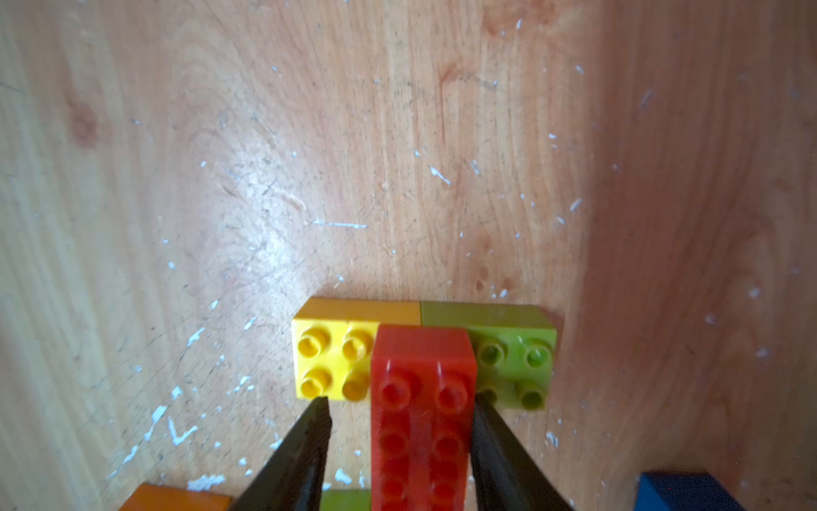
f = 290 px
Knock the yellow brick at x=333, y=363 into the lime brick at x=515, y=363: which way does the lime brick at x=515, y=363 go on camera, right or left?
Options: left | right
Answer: right
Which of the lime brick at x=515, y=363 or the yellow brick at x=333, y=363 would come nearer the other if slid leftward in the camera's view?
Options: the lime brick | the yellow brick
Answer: the lime brick
